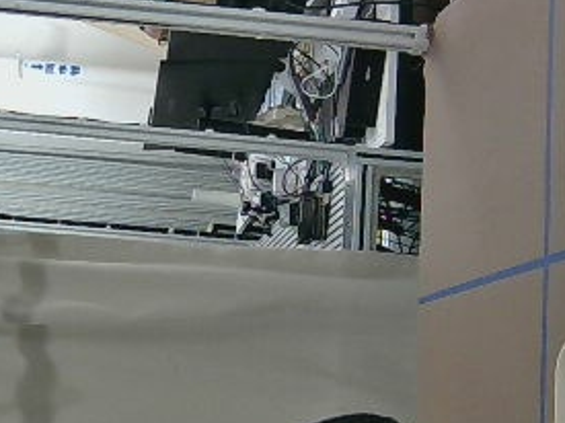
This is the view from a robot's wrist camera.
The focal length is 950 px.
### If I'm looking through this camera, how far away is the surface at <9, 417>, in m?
1.81 metres

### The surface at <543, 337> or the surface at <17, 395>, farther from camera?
The surface at <17, 395>

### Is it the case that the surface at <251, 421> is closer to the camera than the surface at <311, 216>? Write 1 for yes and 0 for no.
1

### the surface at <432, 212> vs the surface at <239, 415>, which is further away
The surface at <239, 415>

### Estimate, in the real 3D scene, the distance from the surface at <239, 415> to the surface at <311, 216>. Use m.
0.59 metres

